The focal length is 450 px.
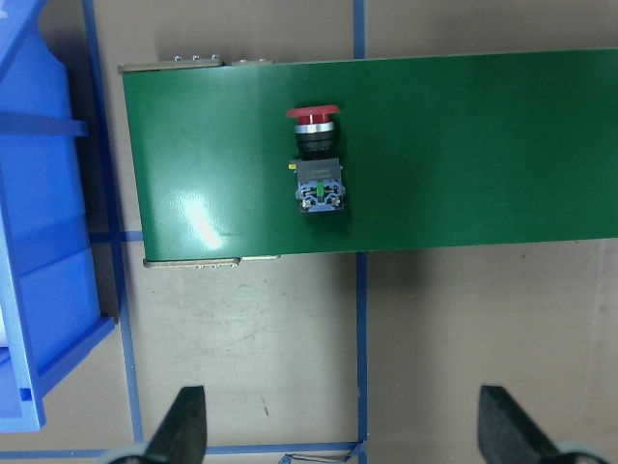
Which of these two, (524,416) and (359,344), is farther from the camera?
(359,344)

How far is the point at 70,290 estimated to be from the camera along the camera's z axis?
0.394 meters

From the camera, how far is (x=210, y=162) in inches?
13.97

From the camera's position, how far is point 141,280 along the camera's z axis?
17.53 inches

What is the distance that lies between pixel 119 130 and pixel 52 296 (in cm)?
15.9

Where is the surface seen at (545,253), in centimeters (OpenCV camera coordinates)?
(23.1, 2.0, 44.2)

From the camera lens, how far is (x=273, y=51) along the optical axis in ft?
1.322

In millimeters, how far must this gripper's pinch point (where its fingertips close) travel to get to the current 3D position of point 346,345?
306

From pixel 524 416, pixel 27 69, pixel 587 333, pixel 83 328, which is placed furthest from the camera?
pixel 587 333

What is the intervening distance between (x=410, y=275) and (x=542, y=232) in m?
0.127

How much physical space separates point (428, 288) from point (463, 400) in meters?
0.131

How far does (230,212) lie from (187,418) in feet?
0.819

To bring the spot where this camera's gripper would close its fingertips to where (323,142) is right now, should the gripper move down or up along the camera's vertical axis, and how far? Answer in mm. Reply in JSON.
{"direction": "up", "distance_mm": 128}

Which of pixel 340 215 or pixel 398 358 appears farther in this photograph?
pixel 398 358

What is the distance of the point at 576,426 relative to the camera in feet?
1.574

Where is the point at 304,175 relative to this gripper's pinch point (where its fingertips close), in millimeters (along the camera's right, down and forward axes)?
(-18, -102, 179)

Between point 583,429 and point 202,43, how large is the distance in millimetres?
553

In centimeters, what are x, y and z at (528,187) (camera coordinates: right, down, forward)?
(17.4, -3.8, 35.9)

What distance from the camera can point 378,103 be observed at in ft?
1.138

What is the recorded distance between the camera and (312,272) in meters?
0.444

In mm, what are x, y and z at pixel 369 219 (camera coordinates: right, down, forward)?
(47, -11, 364)

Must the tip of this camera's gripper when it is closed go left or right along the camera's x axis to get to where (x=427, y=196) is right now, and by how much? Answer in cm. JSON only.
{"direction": "right", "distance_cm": 8.1}

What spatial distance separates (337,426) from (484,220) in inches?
10.58

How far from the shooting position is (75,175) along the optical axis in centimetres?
40.9

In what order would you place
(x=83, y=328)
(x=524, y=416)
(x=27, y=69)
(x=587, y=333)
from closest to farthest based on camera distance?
(x=524, y=416)
(x=27, y=69)
(x=83, y=328)
(x=587, y=333)

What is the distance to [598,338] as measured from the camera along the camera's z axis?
18.12 inches

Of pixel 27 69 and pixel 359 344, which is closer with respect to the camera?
pixel 27 69
